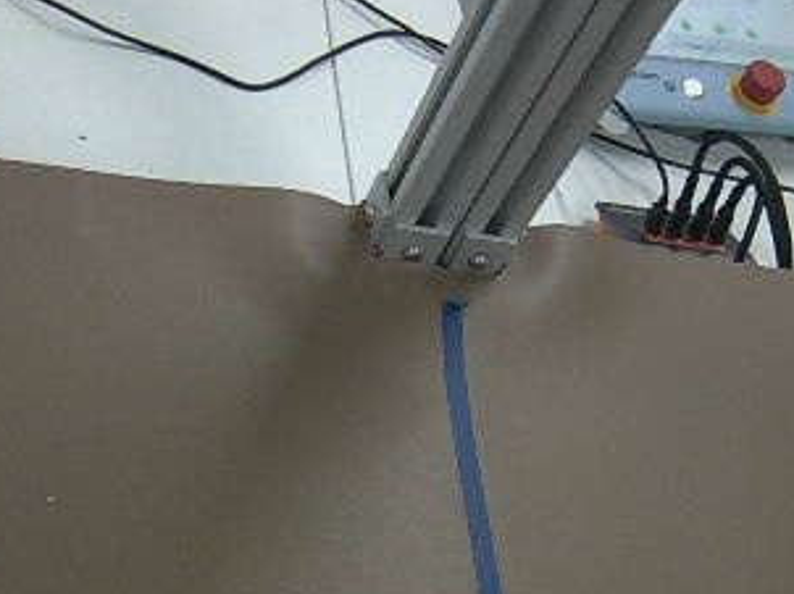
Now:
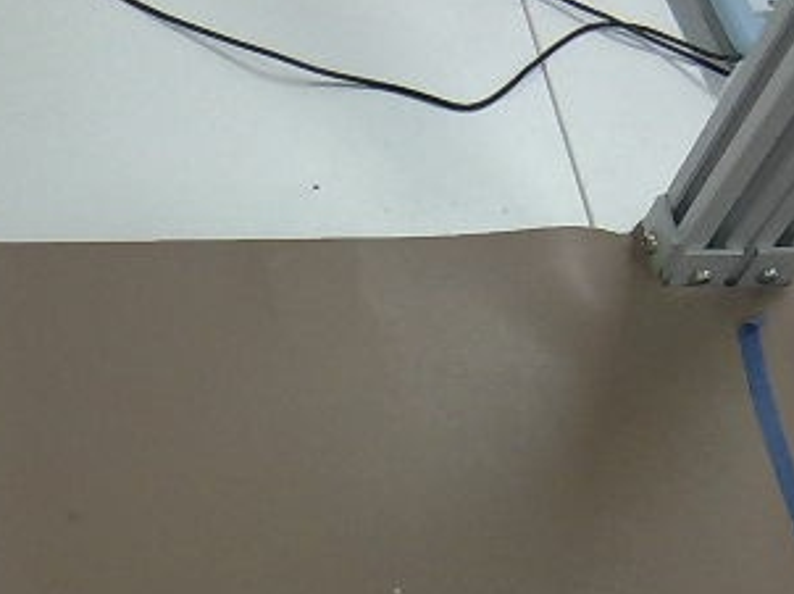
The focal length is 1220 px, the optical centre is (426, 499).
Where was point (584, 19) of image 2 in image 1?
[381, 25]
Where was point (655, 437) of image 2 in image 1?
[344, 393]
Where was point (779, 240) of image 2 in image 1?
[486, 228]
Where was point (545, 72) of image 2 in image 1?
[334, 67]
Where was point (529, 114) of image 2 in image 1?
[311, 103]
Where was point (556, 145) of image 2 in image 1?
[332, 135]
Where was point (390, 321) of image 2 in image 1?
[97, 250]
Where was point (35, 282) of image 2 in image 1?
out of view
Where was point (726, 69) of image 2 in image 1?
hidden
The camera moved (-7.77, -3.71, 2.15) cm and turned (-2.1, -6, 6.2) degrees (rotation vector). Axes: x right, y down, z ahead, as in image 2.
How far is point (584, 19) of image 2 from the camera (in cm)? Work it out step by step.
Match in image 1: (381, 25)
Lens distortion: small
Without the rotation = (381, 25) rotated by (2.1, 6, -6.2) degrees = (455, -26)
Shift in x = 455 - 584 = -129 px
Pixels from centre = 455 - 426 = 29 px
Depth = (focal length × move right - pixels from centre × move ahead) / shift = (1220 × (-7.77) - 29 × 2.15) / (-129) = (-9479.4 - 62.35) / (-129) = -9541.75 / (-129) = 74.0 cm
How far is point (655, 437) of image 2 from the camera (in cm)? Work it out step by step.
Match in image 1: (344, 393)
Lens distortion: small
Without the rotation = (344, 393) rotated by (2.1, 6, -6.2) degrees = (458, 351)
Shift in x = 458 - 655 = -197 px
Pixels from centre = 458 - 426 = 32 px
Depth = (focal length × move right - pixels from centre × move ahead) / shift = (1220 × (-7.77) - 32 × 2.15) / (-197) = (-9479.4 - 68.8) / (-197) = -9548.2 / (-197) = 48.5 cm
